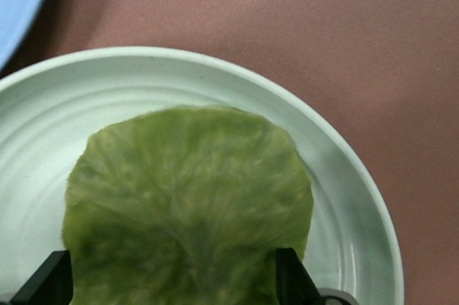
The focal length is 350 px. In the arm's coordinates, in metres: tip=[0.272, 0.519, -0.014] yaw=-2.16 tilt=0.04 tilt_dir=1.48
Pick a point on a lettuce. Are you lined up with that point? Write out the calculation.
Lettuce: at (187, 224)
Going straight down, the gripper lands at: (175, 253)
Offset right in the picture ≈ 0.008 m
Offset up in the picture ≈ 0.026 m
Picture right, in the arm's axes = (cos(yaw), sin(yaw)) = (cos(-2.16), sin(-2.16)) = (-0.556, -0.831)
Picture up, in the arm's axes = (-sin(yaw), cos(yaw)) = (0.831, -0.556)
Move = offset right * picture right + offset up * picture up = 0.008 * (-0.556, -0.831) + 0.026 * (0.831, -0.556) = (0.017, -0.021) m
Goal = tip + move = (0.272, 0.519) + (0.017, -0.021) = (0.289, 0.498) m
Length of the move = sqrt(0.017^2 + (-0.021)^2) = 0.027 m
Lined up (within 0.02 m)? 0.027 >= 0.02, so no
